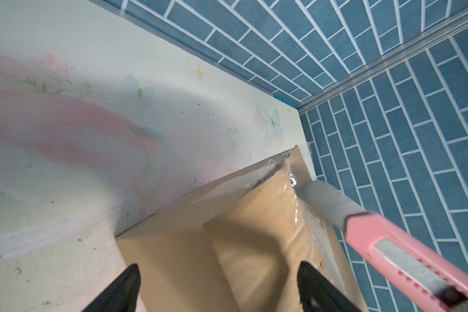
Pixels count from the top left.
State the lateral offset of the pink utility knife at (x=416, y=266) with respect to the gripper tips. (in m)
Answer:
0.109 m right
